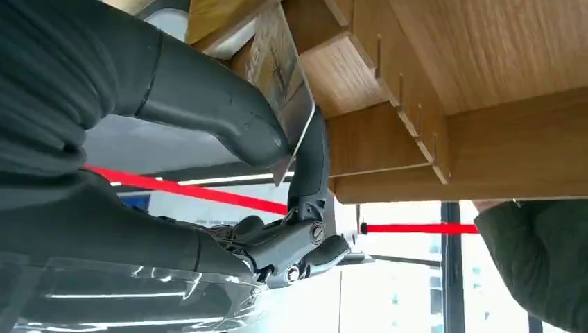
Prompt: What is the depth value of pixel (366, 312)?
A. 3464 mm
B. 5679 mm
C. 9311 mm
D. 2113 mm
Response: A. 3464 mm

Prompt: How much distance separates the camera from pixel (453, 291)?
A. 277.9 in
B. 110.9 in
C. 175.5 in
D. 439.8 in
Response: B. 110.9 in

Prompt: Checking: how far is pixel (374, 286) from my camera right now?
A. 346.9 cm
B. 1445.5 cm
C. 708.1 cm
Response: A. 346.9 cm

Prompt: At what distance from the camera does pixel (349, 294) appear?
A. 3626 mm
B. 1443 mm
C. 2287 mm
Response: A. 3626 mm

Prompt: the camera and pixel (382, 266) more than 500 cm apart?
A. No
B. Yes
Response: A. No

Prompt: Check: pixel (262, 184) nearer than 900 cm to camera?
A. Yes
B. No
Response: A. Yes

